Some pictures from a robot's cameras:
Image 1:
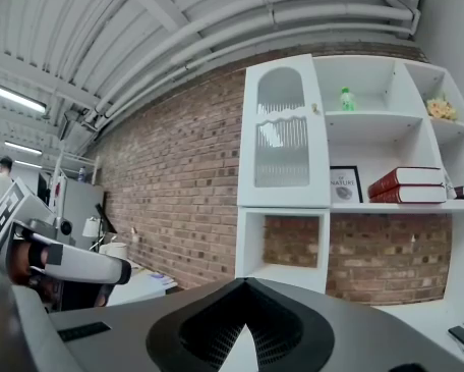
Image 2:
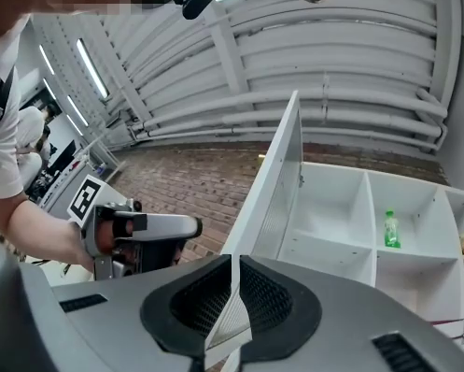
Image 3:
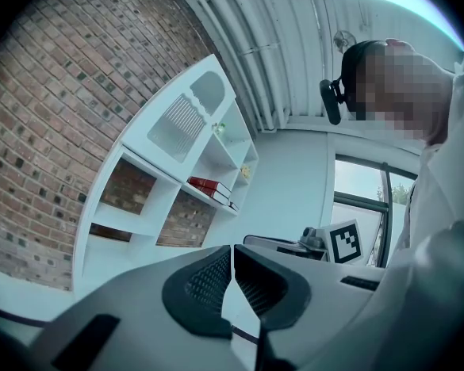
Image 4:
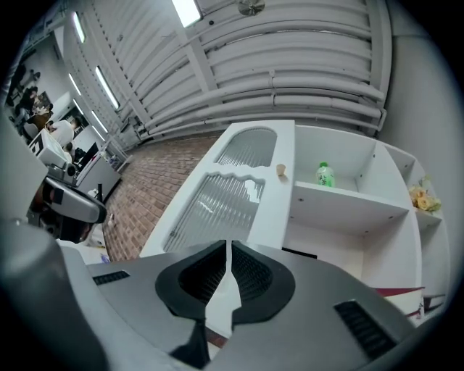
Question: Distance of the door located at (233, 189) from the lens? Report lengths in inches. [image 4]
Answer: around 10.7 in

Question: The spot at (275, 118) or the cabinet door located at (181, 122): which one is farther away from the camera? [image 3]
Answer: the spot at (275, 118)

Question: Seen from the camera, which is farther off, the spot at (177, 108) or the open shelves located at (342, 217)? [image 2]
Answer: the spot at (177, 108)

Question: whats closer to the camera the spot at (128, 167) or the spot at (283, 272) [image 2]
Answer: the spot at (283, 272)

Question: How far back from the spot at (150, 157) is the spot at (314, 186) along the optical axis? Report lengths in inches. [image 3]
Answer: around 32.0 in

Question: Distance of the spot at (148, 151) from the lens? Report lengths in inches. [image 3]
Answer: around 13.8 in

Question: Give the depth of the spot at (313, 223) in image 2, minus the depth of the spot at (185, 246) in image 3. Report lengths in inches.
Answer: -14.4 in

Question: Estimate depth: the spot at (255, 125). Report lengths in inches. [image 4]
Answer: around 17.0 in

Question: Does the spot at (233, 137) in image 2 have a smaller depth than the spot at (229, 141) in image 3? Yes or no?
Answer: no

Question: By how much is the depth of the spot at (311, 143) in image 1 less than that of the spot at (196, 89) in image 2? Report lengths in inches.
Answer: 43.2 in

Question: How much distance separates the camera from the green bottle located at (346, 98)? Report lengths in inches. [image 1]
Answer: around 19.6 in

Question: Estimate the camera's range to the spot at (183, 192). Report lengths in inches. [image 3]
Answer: around 34.2 in

